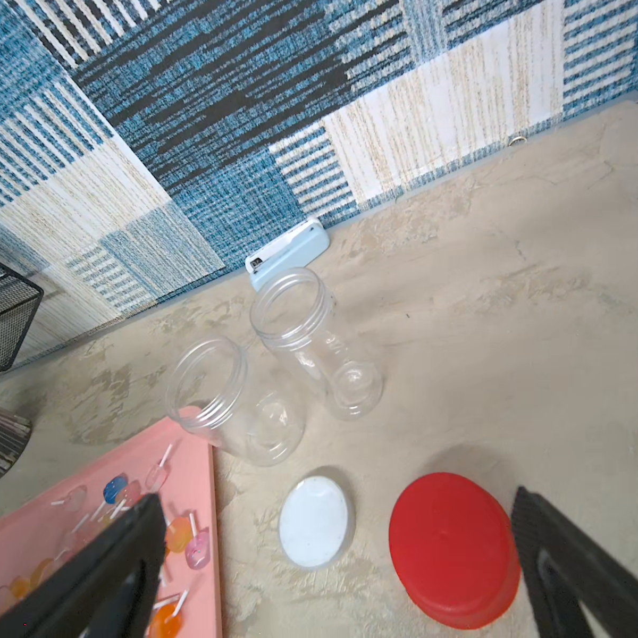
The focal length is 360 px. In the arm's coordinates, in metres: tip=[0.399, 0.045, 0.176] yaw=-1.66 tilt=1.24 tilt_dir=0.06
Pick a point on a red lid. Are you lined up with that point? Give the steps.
Red lid: pixel (450, 546)
Going straight down, the gripper lands at: (446, 594)
Error right in the picture ≈ 0.006 m
Error up in the picture ≈ 0.020 m
Picture right, in the arm's axes = (cos(yaw), sin(yaw)) = (cos(-1.66), sin(-1.66)) = (-0.089, -0.996)
Picture up, in the arm's axes = (-sin(yaw), cos(yaw)) = (0.996, -0.089)
Move = error right × picture right + error up × picture up = 0.006 × (-0.089, -0.996) + 0.020 × (0.996, -0.089) = (0.019, -0.008) m
Goal = tip + move = (0.399, 0.045) + (0.019, -0.008) = (0.418, 0.037) m
Distance to move = √(0.019² + (-0.008)²) = 0.021 m
Lined up (within 0.02 m)? 0.021 ≥ 0.02, so no
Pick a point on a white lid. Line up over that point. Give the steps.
White lid: pixel (313, 521)
Going straight down, the gripper lands at: (446, 594)
Error right in the picture ≈ -0.087 m
Error up in the picture ≈ 0.044 m
Picture right, in the arm's axes = (cos(yaw), sin(yaw)) = (cos(-1.66), sin(-1.66)) = (-0.089, -0.996)
Picture up, in the arm's axes = (-sin(yaw), cos(yaw)) = (0.996, -0.089)
Move = error right × picture right + error up × picture up = -0.087 × (-0.089, -0.996) + 0.044 × (0.996, -0.089) = (0.052, 0.083) m
Goal = tip + move = (0.399, 0.045) + (0.052, 0.083) = (0.451, 0.128) m
Distance to move = √(0.052² + 0.083²) = 0.098 m
Already lined up (within 0.02 m)? 0.098 ≥ 0.02, so no
